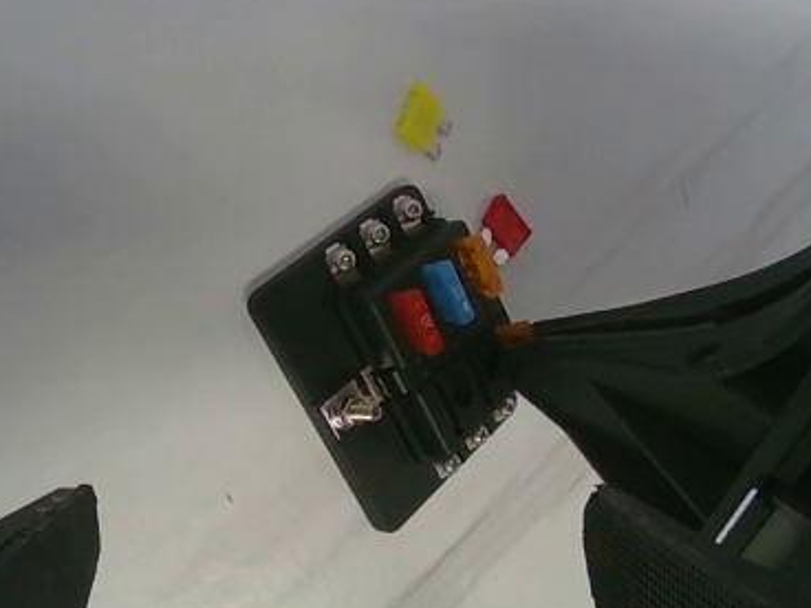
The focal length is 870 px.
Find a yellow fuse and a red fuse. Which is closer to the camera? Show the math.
Yellow fuse: pixel (424, 120), depth ≈ 27.2 cm
Red fuse: pixel (411, 307), depth ≈ 24.4 cm
Compare the depths: 24.4 < 27.2
Closer: red fuse
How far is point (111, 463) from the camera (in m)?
0.216
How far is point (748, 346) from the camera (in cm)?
19.5
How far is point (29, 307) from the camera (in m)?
0.203
